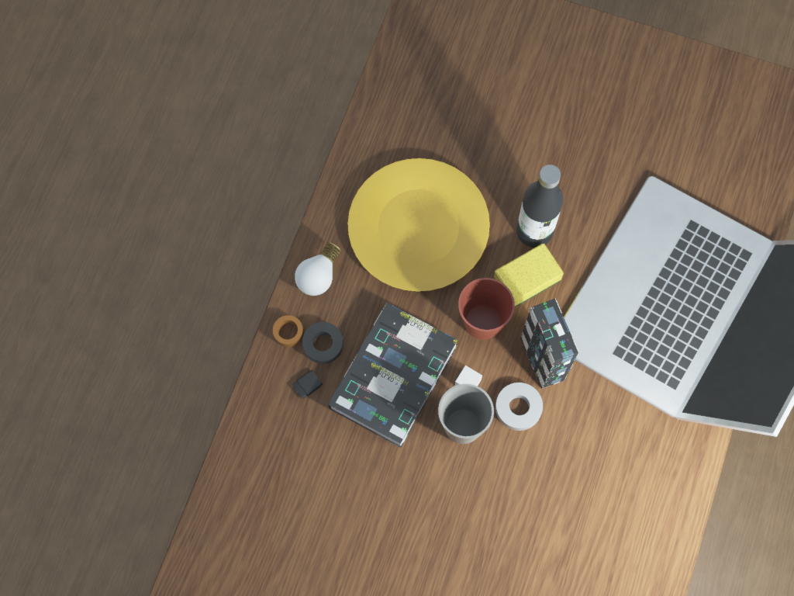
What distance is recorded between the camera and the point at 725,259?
1881mm

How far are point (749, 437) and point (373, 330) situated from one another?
1013 millimetres

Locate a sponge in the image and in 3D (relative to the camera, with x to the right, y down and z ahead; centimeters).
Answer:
[529, 274], at (21.0, -3.7, 185.3)

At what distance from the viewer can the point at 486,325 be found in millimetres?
1864

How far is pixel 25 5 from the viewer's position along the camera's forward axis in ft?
9.10

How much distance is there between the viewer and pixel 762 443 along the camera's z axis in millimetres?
2440

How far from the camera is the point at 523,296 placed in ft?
6.05

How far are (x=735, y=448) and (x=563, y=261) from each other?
2.581 feet

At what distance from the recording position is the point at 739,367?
1.76 meters

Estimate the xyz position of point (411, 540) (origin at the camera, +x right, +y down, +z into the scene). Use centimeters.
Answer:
(2.2, 36.6, 177.1)

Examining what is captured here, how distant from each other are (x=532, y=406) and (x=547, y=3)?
717 millimetres

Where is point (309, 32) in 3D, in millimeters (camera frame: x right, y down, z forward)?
(-204, -620, 2740)

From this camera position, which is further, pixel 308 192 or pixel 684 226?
pixel 308 192

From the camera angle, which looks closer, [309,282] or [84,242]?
[309,282]

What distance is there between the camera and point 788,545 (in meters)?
2.38

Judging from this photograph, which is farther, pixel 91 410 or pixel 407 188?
pixel 91 410

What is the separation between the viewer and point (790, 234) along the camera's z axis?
257.5 cm

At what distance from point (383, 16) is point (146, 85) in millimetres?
572
